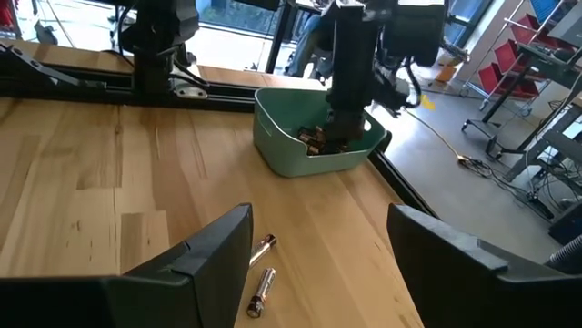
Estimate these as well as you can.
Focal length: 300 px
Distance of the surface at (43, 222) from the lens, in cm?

28.0cm

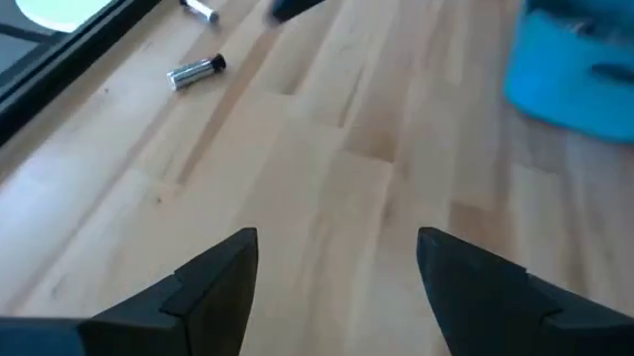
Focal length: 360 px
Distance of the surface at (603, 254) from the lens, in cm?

23.5cm

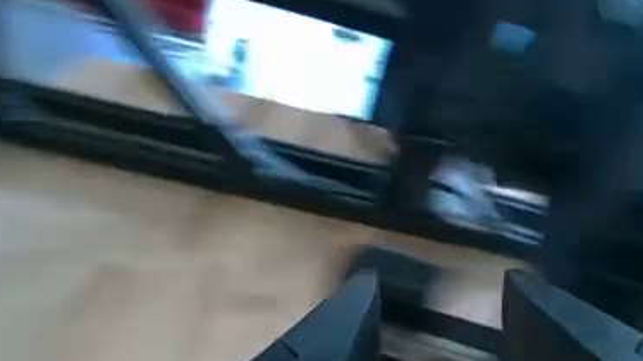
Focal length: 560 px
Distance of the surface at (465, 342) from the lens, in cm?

16.5cm

